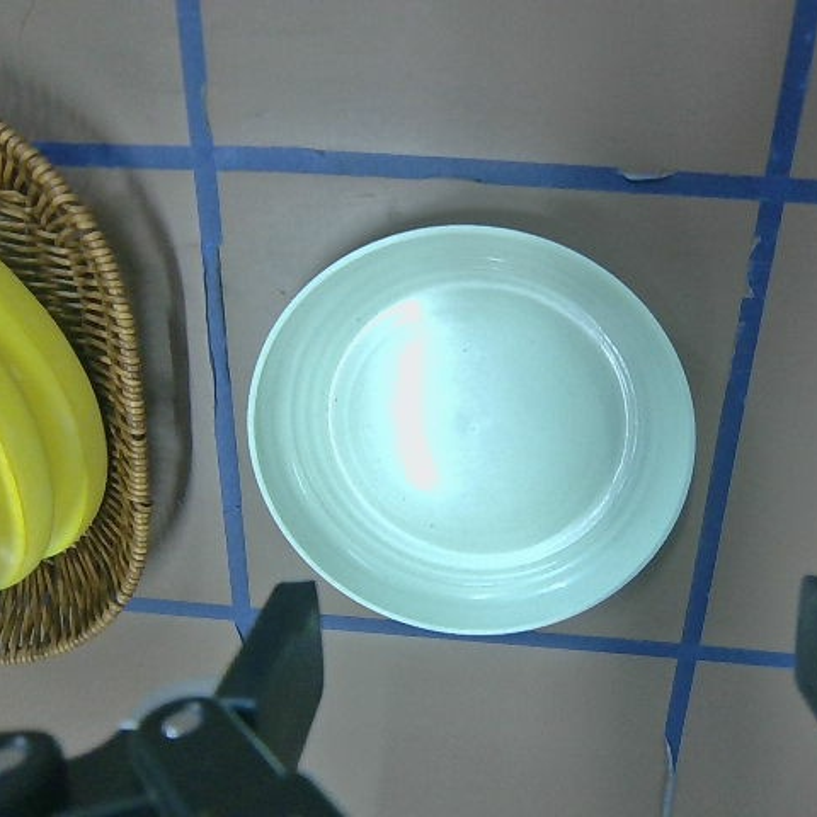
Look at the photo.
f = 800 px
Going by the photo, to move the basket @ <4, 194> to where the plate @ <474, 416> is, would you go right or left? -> right
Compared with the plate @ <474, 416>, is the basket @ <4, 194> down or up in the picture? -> up
